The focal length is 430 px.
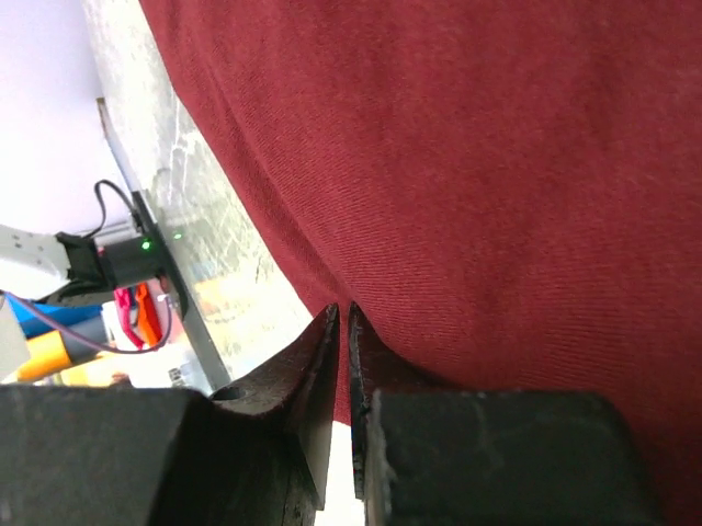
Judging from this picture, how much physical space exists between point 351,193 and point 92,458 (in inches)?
3.80

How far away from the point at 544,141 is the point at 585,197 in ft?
0.043

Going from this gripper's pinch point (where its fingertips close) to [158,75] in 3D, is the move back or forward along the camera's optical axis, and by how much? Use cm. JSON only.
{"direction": "forward", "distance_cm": 17.1}

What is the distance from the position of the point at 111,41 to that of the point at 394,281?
0.476 m

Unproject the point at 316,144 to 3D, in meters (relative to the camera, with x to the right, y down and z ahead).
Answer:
(-0.013, -0.034, 0.127)

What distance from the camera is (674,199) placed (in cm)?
6.8

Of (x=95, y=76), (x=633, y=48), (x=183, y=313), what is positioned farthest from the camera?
(x=95, y=76)

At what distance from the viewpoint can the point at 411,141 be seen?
4.10 inches

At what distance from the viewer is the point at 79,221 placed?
844 mm

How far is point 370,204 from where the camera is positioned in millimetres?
115

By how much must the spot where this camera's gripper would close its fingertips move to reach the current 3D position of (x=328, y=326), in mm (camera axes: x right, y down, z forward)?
(-3, 0, -28)

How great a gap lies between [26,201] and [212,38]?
80.0 cm

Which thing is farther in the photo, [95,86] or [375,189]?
[95,86]

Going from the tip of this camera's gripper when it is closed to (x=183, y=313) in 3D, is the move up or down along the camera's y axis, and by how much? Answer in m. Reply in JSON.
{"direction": "down", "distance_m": 0.053}

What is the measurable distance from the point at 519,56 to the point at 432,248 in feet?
0.146

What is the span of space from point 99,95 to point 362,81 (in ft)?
2.428

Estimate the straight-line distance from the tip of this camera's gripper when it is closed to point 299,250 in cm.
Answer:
3.1

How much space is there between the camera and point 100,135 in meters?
0.734

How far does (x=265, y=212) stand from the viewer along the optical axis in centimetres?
16.7

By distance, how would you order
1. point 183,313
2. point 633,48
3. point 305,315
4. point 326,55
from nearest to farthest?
1. point 633,48
2. point 326,55
3. point 305,315
4. point 183,313

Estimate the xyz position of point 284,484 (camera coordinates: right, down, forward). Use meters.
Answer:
(-0.011, 0.033, 0.062)

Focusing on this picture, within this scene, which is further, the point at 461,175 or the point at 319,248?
the point at 319,248

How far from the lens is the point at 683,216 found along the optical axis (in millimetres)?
67

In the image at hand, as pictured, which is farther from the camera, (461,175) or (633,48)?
(461,175)

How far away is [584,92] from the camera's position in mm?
74

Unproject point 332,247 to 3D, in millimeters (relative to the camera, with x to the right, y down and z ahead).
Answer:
(-8, -4, 135)

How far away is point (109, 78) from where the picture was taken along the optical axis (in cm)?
52.1
